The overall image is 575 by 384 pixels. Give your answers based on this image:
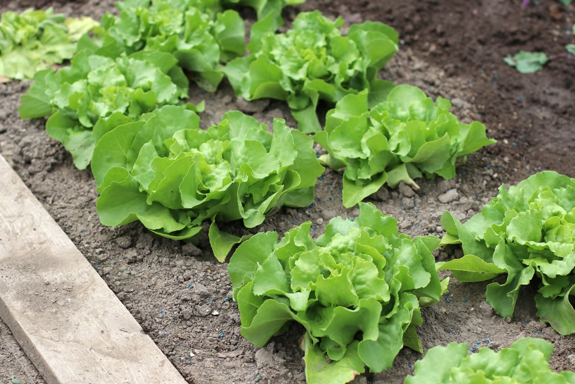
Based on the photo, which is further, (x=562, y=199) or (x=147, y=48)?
(x=147, y=48)

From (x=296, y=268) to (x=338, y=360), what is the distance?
38 centimetres

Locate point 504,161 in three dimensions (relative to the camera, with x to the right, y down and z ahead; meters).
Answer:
(1.20, -0.17, 3.76)

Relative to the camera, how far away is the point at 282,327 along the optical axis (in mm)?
2812

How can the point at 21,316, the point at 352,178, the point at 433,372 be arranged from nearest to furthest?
1. the point at 433,372
2. the point at 21,316
3. the point at 352,178

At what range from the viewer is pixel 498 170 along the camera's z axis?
12.1 feet

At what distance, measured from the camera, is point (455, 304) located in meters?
2.98

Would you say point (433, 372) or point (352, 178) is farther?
point (352, 178)

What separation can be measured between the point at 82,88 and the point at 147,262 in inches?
43.9

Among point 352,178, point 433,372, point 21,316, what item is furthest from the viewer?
point 352,178

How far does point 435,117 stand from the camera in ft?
11.6

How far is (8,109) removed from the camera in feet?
13.2

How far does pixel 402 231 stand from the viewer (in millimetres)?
3275

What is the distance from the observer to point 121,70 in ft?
12.3

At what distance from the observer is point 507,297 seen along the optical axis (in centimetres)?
290

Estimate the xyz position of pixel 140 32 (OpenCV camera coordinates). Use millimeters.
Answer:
(-883, -962, 4067)

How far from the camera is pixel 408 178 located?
3.43 meters

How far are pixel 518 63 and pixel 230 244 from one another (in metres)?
2.48

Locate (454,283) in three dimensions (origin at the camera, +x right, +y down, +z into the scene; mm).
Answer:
(757, 416, 3075)

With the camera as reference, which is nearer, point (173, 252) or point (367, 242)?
point (367, 242)

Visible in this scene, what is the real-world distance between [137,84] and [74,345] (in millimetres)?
1550

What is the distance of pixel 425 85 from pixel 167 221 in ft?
6.52

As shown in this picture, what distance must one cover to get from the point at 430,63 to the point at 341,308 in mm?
2466
